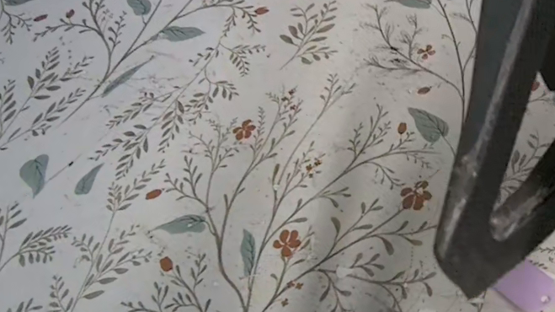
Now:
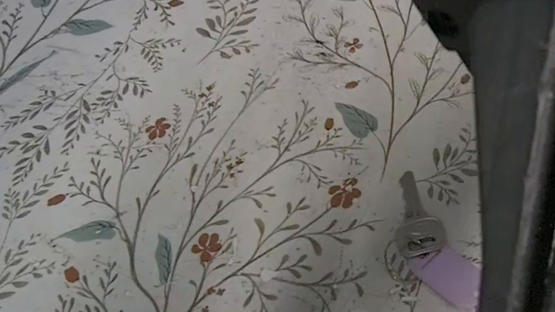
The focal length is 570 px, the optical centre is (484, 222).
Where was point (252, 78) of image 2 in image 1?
[330, 83]
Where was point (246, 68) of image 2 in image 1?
[325, 73]
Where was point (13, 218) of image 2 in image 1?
[115, 210]
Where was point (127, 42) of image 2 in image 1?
[217, 48]
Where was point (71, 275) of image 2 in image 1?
[165, 264]
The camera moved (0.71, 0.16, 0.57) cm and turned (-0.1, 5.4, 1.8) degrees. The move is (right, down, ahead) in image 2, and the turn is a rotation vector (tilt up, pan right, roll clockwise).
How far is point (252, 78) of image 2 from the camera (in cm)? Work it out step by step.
Same point in image 1: (330, 83)
Lens distortion: small, but non-square pixels can throw off triangulation
Depth by eye ≈ 36.0 cm
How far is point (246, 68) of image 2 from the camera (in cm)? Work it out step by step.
Same point in image 1: (325, 73)
Lens distortion: small, but non-square pixels can throw off triangulation
Depth by eye ≈ 36.5 cm
